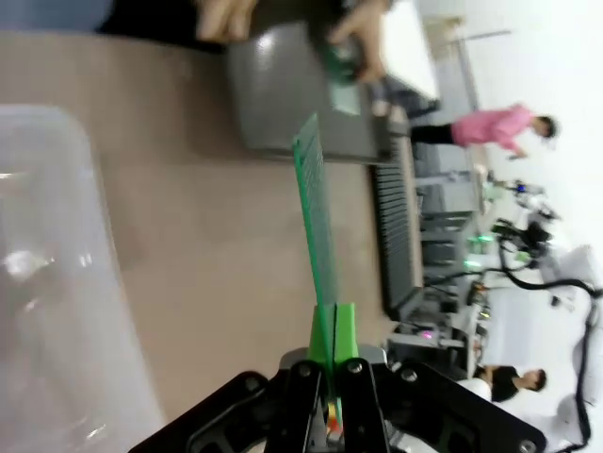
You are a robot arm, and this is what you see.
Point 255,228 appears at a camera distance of 48 cm.
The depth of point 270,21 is 40 cm.
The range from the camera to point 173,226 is 37 cm.
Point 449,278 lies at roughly 259 cm from the camera.
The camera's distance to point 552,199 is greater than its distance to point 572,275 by 254 cm.
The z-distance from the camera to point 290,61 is 43 cm.
